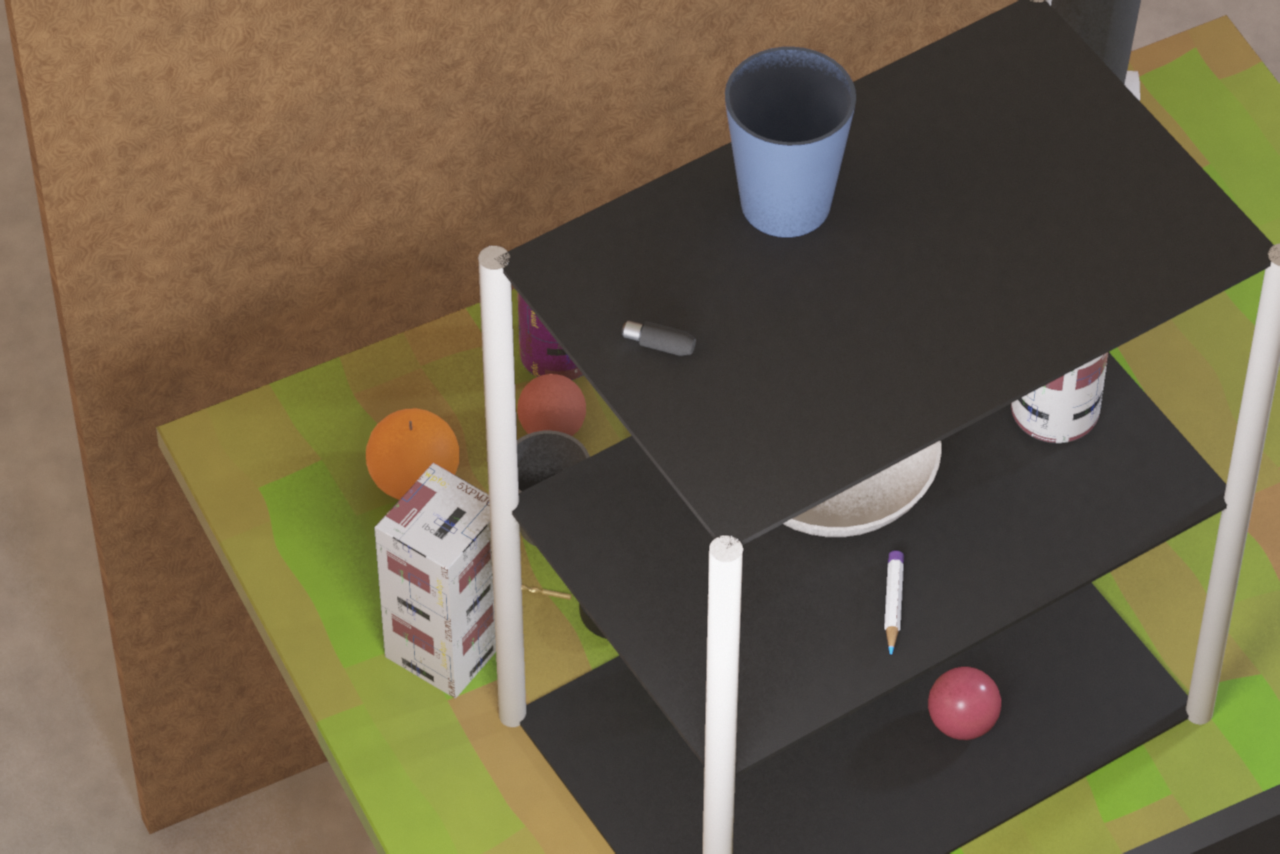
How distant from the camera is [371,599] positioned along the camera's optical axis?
11.772 ft

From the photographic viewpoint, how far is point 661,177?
310.4 centimetres

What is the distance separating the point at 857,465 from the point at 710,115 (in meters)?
1.163

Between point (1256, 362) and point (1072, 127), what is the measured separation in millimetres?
211

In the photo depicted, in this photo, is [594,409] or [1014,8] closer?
[1014,8]

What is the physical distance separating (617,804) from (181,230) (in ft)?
2.322

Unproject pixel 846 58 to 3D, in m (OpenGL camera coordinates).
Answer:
(0.190, 0.340, -4.104)

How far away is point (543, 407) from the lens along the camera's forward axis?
364.0 centimetres

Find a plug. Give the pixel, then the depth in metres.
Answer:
[660, 337], 3.000 metres

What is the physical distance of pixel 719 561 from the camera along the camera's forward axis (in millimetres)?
2909

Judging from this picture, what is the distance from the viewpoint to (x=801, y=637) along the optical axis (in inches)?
126.63

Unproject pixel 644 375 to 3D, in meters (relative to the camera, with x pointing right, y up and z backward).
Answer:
(0.003, 0.035, -3.000)

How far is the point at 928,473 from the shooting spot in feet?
10.687

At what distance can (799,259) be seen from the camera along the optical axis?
3.060 meters

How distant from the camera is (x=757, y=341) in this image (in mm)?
3017

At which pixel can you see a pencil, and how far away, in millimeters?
(894, 597), 3225 millimeters

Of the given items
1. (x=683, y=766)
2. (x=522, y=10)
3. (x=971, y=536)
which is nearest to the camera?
(x=971, y=536)

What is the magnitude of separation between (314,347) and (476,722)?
0.643 metres

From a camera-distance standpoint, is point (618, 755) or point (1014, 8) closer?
point (1014, 8)
